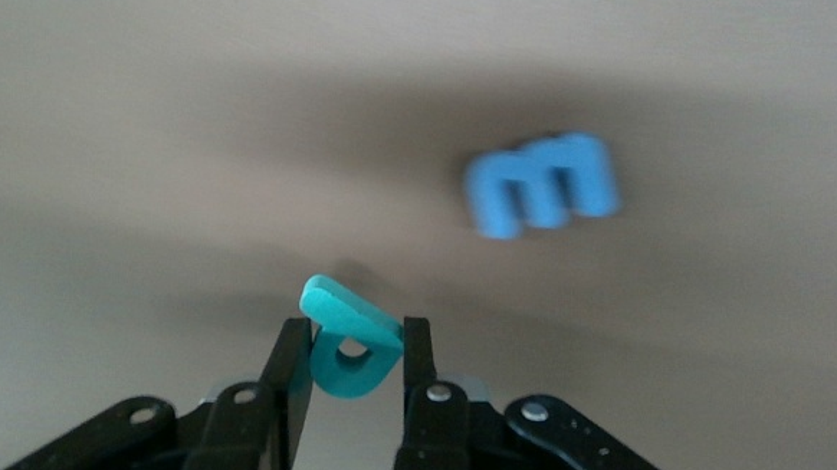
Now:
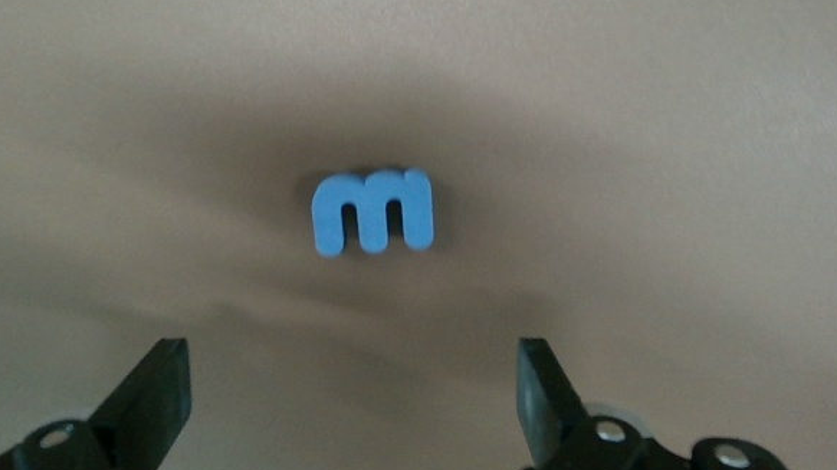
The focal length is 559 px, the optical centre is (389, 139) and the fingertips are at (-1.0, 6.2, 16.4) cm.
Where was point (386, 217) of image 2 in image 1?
[555, 188]
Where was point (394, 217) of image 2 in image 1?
[564, 187]
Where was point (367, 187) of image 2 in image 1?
[529, 160]
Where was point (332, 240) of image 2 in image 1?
[496, 218]
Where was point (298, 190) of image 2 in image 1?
[450, 173]
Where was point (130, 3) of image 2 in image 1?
[252, 17]
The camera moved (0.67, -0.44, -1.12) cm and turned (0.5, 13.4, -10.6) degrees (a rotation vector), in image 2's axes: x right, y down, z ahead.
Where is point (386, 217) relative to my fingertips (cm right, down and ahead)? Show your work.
In image 1: (555, 188)
Lens distortion: small
Without the rotation = (555, 188) rotated by (-0.5, -13.4, 10.6) degrees = (409, 208)
Disparity in x = 409 - 386 = 23 px
Pixels from centre = 409 - 389 = 20 px
Depth = (focal length * move right - pixels from centre * move ahead) / disparity = (559 * 0.67 - 20 * (-1.12)) / 23 = (374.53 - (-22.4)) / 23 = 396.93 / 23 = 17.3 cm
Right of the camera = (x - centre x) * depth / focal length = (386 - 389) * 17.3 / 559 = -0.1 cm
Down from the camera = (y - centre y) * depth / focal length = (217 - 139) * 17.3 / 559 = 2.4 cm
From the fingertips = (right, down, depth) - fingertips = (-0.1, 2.4, 17.3) - (-1.0, 6.2, 16.4) = (0.9, -3.8, 0.9) cm
If I closed now, would that point be between the fingertips? no
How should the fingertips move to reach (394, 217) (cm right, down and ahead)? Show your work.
In image 1: (564, 187)
Lens distortion: small
Without the rotation = (564, 187) rotated by (-0.5, -13.4, 10.6) degrees = (417, 208)
Disparity in x = 417 - 394 = 23 px
Pixels from centre = 417 - 389 = 28 px
Depth = (focal length * move right - pixels from centre * move ahead) / disparity = (559 * 0.67 - 28 * (-1.12)) / 23 = (374.53 - (-31.36)) / 23 = 405.89 / 23 = 17.6 cm
Right of the camera = (x - centre x) * depth / focal length = (394 - 389) * 17.6 / 559 = 0.2 cm
Down from the camera = (y - centre y) * depth / focal length = (217 - 139) * 17.6 / 559 = 2.5 cm
From the fingertips = (right, down, depth) - fingertips = (0.2, 2.5, 17.6) - (-1.0, 6.2, 16.4) = (1.2, -3.7, 1.2) cm
If I closed now, would that point be between the fingertips? no
